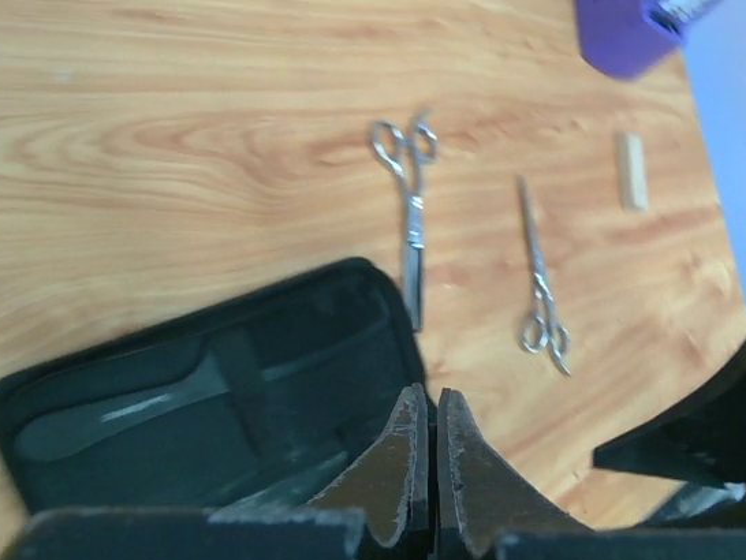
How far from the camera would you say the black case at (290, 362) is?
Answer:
~331 millimetres
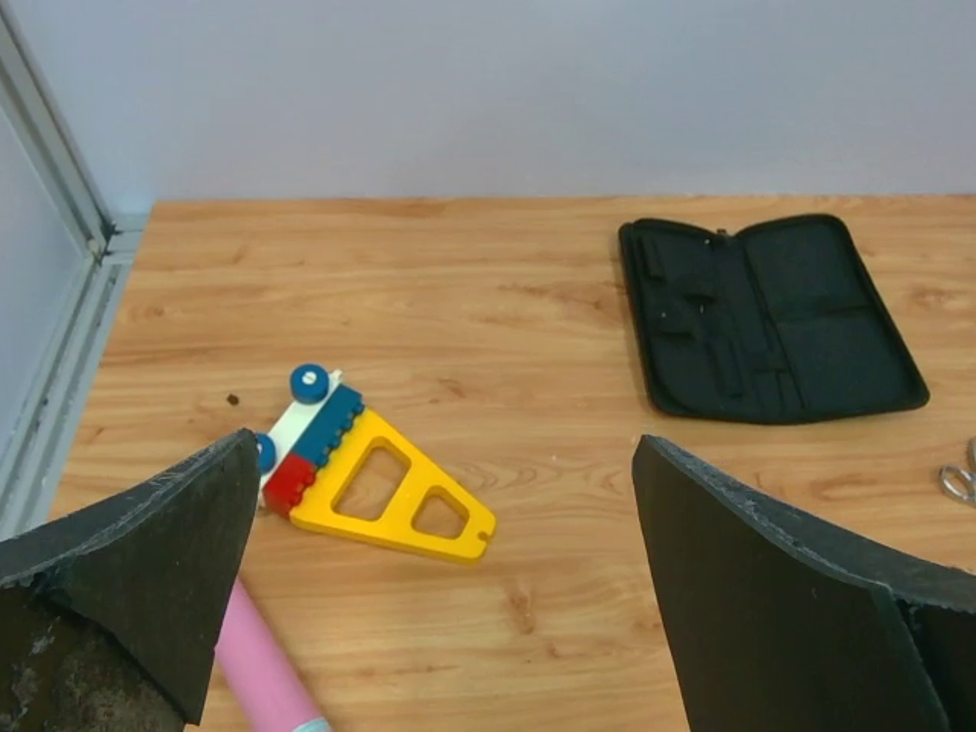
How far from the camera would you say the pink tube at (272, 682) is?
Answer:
~361 millimetres
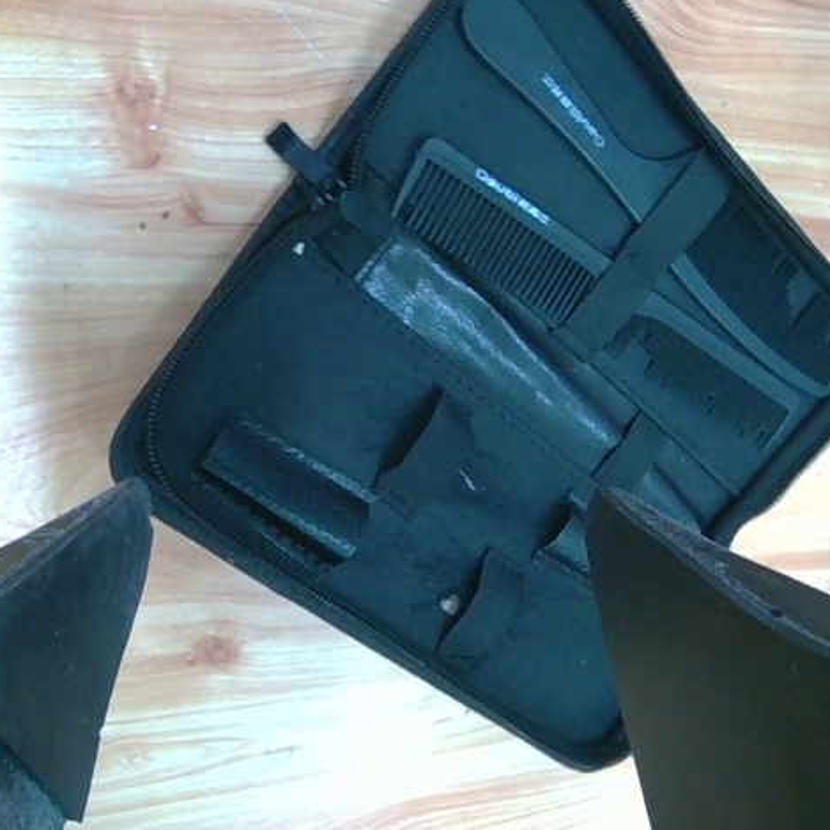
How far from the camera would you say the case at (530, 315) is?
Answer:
~261 millimetres
